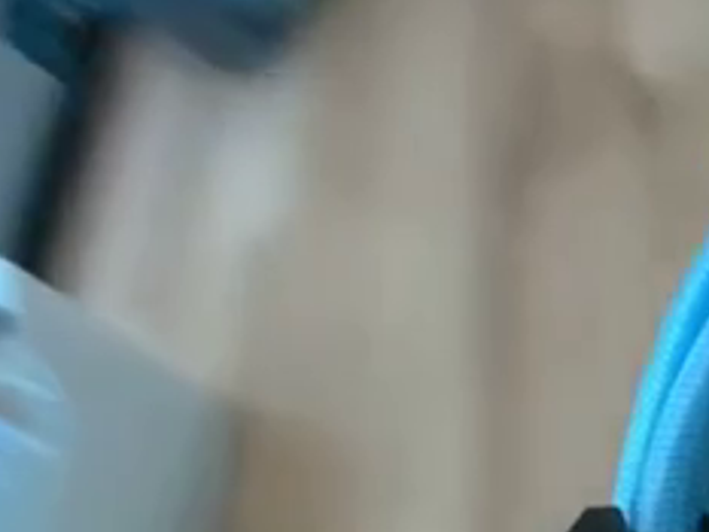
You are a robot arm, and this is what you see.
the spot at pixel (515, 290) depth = 0.260 metres.
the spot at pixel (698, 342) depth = 0.100 metres.
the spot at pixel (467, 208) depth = 0.290 metres.
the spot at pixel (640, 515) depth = 0.093 metres.
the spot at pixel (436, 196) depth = 0.302 metres.
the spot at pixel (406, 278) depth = 0.294 metres.
